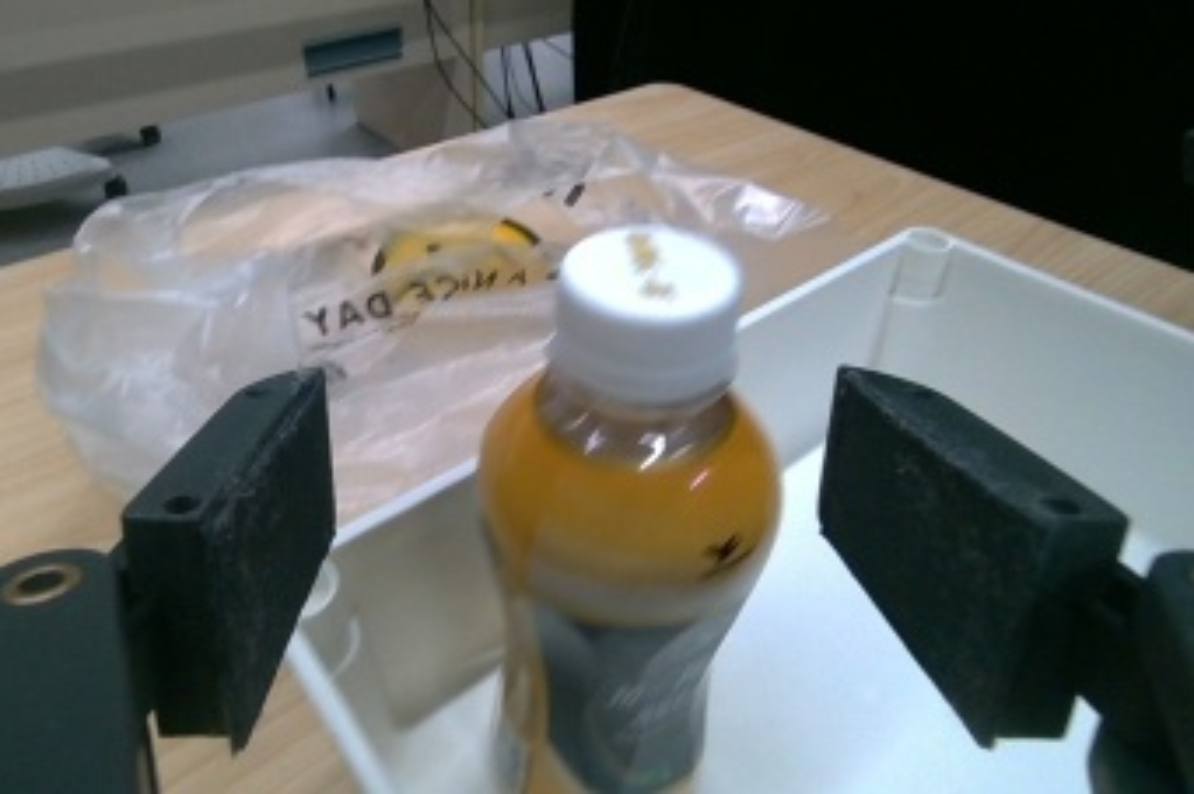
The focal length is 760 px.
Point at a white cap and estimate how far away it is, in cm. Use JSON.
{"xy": [649, 278], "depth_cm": 12.1}
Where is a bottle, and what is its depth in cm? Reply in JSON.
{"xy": [628, 477], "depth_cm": 12.7}
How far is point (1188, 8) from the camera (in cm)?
94.8
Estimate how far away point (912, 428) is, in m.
0.084
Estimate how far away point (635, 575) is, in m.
0.128
